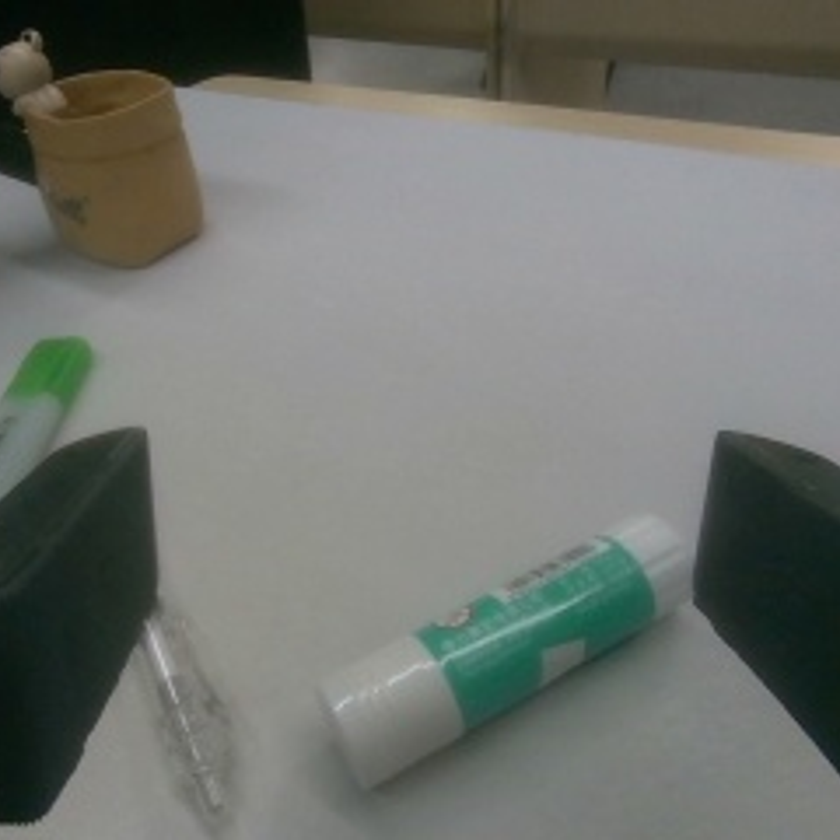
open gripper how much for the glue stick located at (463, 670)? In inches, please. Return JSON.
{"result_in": 0.9}
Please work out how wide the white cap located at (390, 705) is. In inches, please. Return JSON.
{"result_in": 1.0}
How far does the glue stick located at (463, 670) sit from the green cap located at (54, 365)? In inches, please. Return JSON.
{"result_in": 8.3}
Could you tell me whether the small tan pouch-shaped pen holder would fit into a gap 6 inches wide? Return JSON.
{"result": true}
